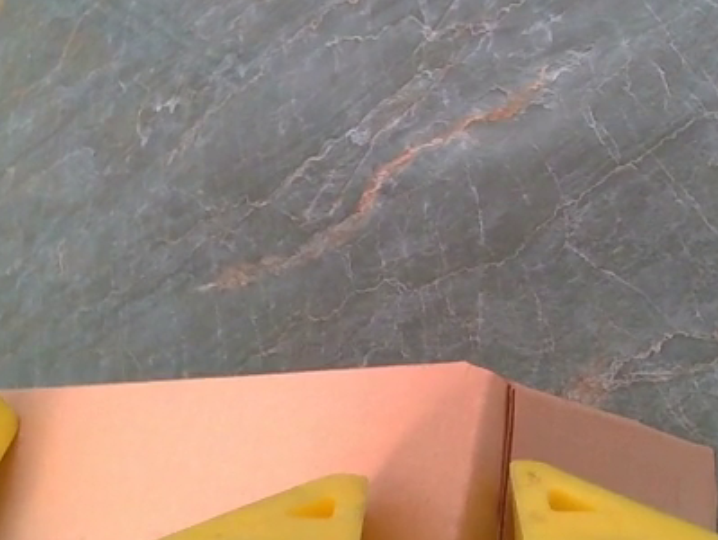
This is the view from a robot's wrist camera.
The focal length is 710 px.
camera distance: point x=126, y=202 less than point x=623, y=515? True or false? false
Would you say point x=603, y=368 or point x=373, y=11 is farther from the camera? Point x=373, y=11 is further.
In terms of distance from the camera, does point x=574, y=537 exceed point x=461, y=17? True or false? false
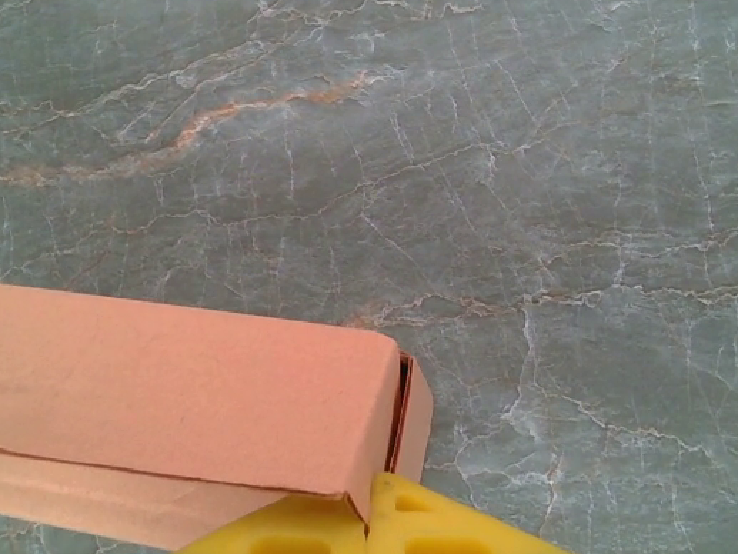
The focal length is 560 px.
camera distance: point x=167, y=32 less than point x=386, y=530? True or false? false
Would you say point x=219, y=232 or point x=611, y=447 is farther from the camera? Point x=219, y=232 is further.
In terms of distance from the camera, does point x=683, y=414 exceed point x=369, y=103? True or false? false
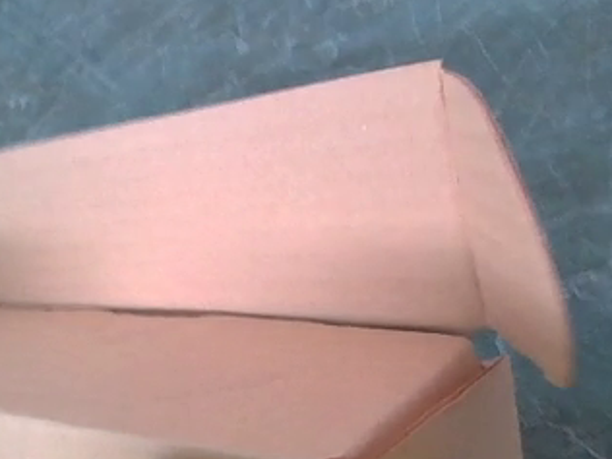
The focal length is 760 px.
camera distance: point x=72, y=142 less than point x=394, y=299? True or false? false
Would you say point x=367, y=275 or point x=607, y=16 is farther from the camera? Point x=607, y=16 is further.
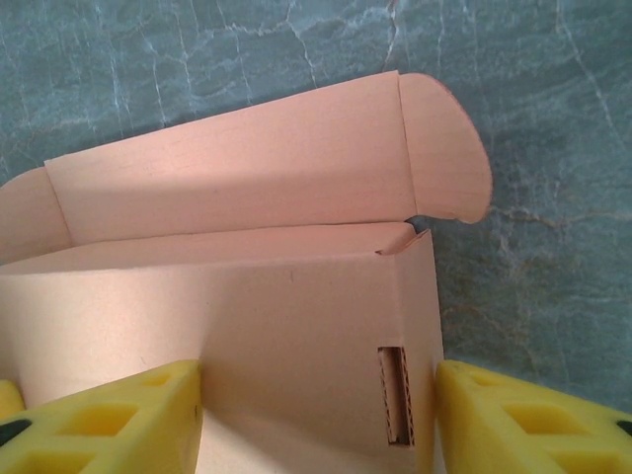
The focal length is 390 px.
camera distance: point x=136, y=198 less than point x=536, y=405? True or false? false
Would you say point x=26, y=86 or point x=239, y=209 is farther from the camera? Point x=26, y=86 is further.
